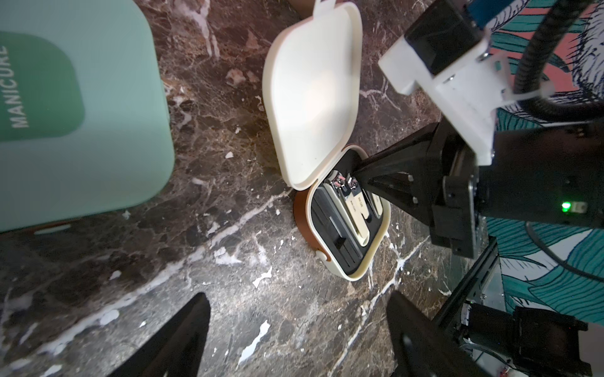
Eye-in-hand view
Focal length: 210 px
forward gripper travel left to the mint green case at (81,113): 3.5 cm.
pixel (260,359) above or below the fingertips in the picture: Below.
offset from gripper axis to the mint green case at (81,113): Left: 9.6 cm, up: 7.1 cm.
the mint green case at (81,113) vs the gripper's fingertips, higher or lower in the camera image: Higher.
